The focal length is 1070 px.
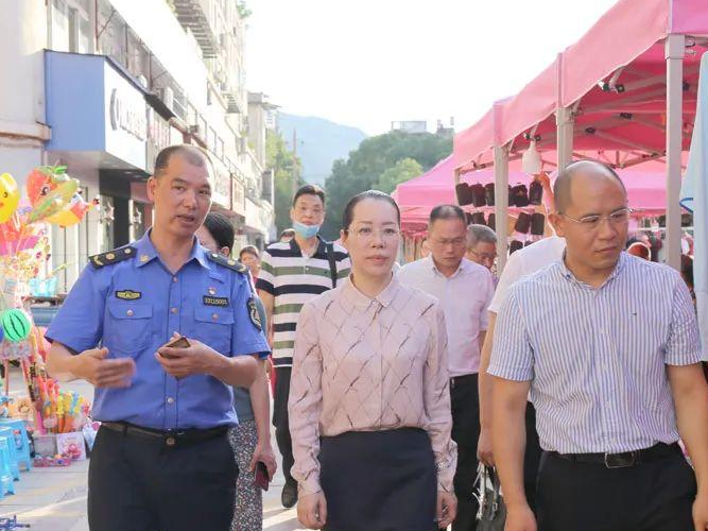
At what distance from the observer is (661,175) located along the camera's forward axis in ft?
49.5

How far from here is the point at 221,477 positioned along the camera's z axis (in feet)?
11.9

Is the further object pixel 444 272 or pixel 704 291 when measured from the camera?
pixel 444 272

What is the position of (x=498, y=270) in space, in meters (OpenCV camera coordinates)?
(1.40, 0.05, 10.32)

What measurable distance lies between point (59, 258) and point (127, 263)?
17097mm

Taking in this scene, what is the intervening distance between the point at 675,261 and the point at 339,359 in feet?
5.97

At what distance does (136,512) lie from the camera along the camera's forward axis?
11.5ft

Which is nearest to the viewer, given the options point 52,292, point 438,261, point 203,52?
point 438,261

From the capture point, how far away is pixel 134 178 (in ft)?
85.4

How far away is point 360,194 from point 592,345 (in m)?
1.10

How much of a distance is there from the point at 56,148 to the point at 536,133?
11.3 meters

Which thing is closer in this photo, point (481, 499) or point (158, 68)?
point (481, 499)

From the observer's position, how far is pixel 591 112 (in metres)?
7.86

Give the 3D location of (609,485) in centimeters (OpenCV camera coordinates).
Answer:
(75, 65, 310)

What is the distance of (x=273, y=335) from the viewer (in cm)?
679

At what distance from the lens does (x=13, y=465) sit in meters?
8.69

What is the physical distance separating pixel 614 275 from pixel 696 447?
1.88 feet

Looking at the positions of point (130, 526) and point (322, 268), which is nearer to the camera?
point (130, 526)

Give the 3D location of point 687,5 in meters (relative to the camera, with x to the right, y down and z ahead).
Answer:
(1.38, -1.08, 4.43)

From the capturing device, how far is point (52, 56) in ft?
61.6

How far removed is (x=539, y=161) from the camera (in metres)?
9.82

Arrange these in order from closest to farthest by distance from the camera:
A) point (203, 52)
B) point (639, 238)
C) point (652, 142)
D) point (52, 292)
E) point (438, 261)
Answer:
point (438, 261) < point (652, 142) < point (639, 238) < point (52, 292) < point (203, 52)

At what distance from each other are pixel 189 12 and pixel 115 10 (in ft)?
58.8
